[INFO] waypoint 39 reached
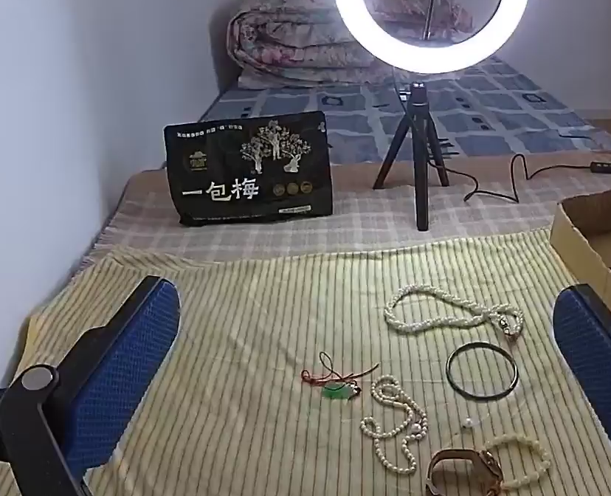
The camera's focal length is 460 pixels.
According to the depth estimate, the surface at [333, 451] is 36 cm from the camera.
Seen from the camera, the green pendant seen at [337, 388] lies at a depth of 41 cm.
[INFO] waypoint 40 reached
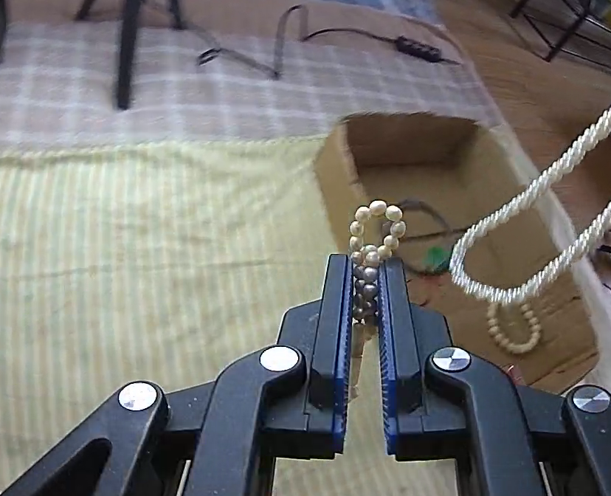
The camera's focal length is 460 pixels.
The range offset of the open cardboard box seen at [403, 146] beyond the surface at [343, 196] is 7 cm.
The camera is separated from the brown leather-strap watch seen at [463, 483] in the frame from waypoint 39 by 31 cm.
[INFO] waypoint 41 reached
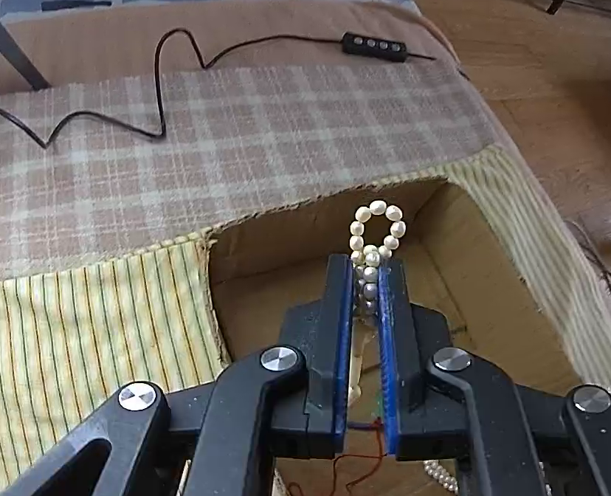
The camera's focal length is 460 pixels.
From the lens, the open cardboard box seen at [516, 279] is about 25 cm away.
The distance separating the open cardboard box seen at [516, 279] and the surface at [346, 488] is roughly 16 cm.
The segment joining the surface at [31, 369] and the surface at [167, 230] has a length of 13 cm.
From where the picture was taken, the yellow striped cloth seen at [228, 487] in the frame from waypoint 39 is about 33 cm away.
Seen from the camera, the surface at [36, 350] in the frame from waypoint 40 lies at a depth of 24 cm.
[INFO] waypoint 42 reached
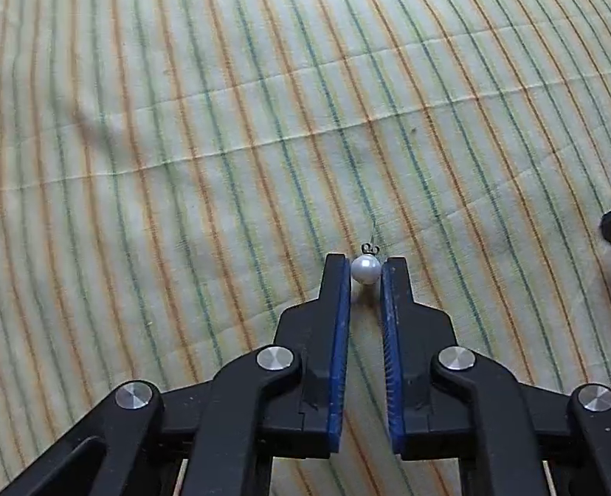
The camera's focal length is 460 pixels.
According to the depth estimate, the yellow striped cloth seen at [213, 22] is 14 cm from the camera.
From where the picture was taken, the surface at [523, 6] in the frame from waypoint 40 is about 163 cm away.
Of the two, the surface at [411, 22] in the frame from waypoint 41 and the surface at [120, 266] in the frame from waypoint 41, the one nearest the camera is the surface at [120, 266] in the frame from waypoint 41.
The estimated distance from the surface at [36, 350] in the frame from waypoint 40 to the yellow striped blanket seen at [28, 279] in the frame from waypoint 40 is 5 cm.
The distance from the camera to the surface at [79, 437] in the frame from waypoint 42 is 6 cm.
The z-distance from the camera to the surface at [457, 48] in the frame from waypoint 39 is 53 cm.
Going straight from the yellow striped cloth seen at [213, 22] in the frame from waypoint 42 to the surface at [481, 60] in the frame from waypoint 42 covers 9 cm.
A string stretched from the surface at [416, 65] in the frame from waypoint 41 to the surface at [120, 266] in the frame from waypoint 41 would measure 34 cm.
